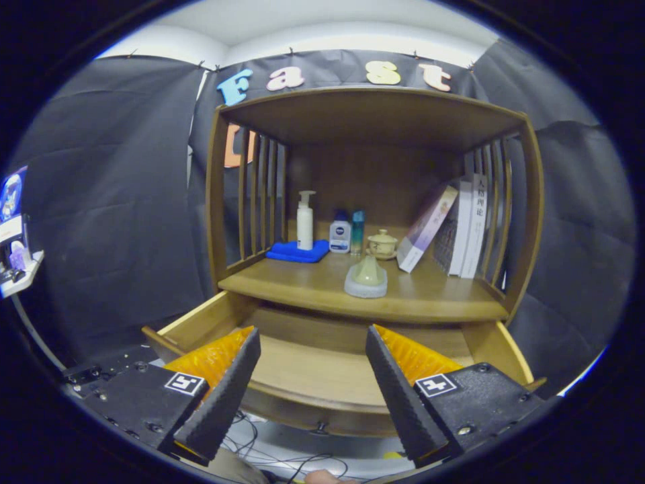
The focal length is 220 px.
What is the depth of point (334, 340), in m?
0.39
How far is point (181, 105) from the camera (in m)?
0.81
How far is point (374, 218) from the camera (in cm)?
60.6
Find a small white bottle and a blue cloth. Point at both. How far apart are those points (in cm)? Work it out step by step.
Small white bottle: pixel (340, 227), depth ~ 60.0 cm
Blue cloth: pixel (283, 251), depth ~ 55.0 cm
Offset in the image plane ~ 16.8 cm
Depth offset = 60.0 - 55.0 = 5.0 cm
Total distance = sqrt(offset in the image plane**2 + depth offset**2) = sqrt(16.8**2 + 5.0**2) = 17.5 cm
